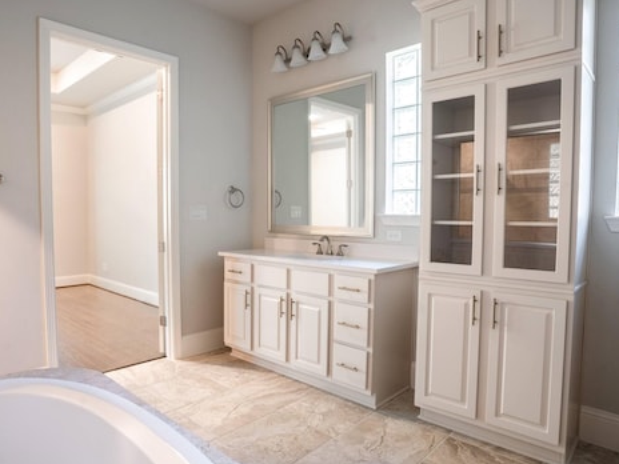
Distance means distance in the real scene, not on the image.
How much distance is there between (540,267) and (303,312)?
1.39 meters

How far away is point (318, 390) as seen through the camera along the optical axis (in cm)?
276

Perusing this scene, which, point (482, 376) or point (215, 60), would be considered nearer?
point (482, 376)

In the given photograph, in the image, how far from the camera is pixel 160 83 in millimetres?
3228

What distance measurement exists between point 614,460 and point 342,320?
4.73 ft

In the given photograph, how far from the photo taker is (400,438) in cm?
220

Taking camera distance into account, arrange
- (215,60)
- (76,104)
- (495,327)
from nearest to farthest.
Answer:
(495,327), (215,60), (76,104)

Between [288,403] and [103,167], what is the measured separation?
489 centimetres

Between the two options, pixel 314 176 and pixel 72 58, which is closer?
pixel 314 176

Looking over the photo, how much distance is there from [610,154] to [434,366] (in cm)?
138

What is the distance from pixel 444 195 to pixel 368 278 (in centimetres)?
62

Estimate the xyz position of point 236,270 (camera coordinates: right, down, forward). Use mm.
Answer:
(-573, 298, 3215)

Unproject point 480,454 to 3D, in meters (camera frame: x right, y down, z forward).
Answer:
(0.82, 1.08, 2.08)

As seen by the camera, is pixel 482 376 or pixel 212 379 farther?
pixel 212 379

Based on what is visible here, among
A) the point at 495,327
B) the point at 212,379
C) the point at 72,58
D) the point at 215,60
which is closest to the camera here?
the point at 495,327

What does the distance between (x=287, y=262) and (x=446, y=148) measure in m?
1.21

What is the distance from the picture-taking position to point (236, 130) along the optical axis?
145 inches

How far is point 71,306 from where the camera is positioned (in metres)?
4.84

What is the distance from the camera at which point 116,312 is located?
4.57 metres

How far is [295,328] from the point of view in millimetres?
2835

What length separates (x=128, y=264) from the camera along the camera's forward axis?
542 cm

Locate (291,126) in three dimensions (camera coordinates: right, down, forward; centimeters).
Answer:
(-16, -88, 349)

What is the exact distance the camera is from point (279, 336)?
2.93 meters
